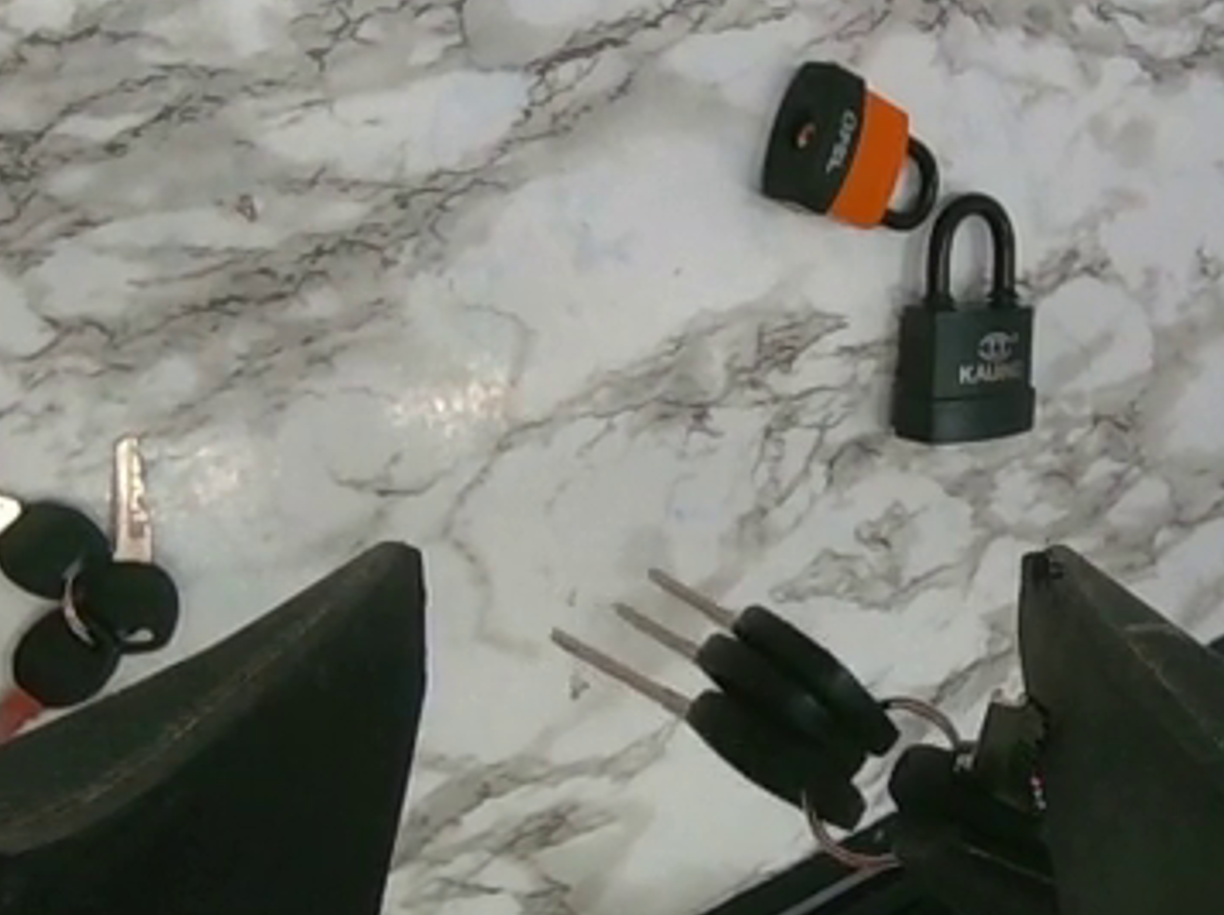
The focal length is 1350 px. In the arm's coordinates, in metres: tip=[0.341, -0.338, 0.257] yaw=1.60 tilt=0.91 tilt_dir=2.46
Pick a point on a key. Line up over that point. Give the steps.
Key: pixel (42, 539)
Going straight down, the gripper lands at: (137, 310)
Error right in the picture ≈ -0.029 m
Error up in the picture ≈ -0.052 m
Picture right, in the arm's axes = (cos(yaw), sin(yaw)) = (cos(1.60), sin(1.60)) = (-0.029, 1.000)
Picture up, in the arm's axes = (-sin(yaw), cos(yaw)) = (-1.000, -0.029)
Move = error right × picture right + error up × picture up = -0.029 × (-0.029, 1.000) + (-0.052) × (-1.000, -0.029) = (0.053, -0.027) m
Target = tip + move = (0.341, -0.338) + (0.053, -0.027) = (0.394, -0.365) m
Distance to move = √(0.053² + (-0.027)²) = 0.059 m
Lined up before the move (within 0.02 m)? 0.059 ≥ 0.02, so no
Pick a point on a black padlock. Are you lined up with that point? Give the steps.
Black padlock: pixel (965, 388)
Going straight down, the gripper lands at: (137, 310)
Error right in the picture ≈ 0.265 m
Error up in the picture ≈ -0.054 m
Picture right, in the arm's axes = (cos(yaw), sin(yaw)) = (cos(1.60), sin(1.60)) = (-0.029, 1.000)
Picture up, in the arm's axes = (-sin(yaw), cos(yaw)) = (-1.000, -0.029)
Move = error right × picture right + error up × picture up = 0.265 × (-0.029, 1.000) + (-0.054) × (-1.000, -0.029) = (0.046, 0.267) m
Target = tip + move = (0.341, -0.338) + (0.046, 0.267) = (0.387, -0.071) m
Distance to move = √(0.046² + 0.267²) = 0.271 m
Lined up (within 0.02 m)? 0.271 ≥ 0.02, so no
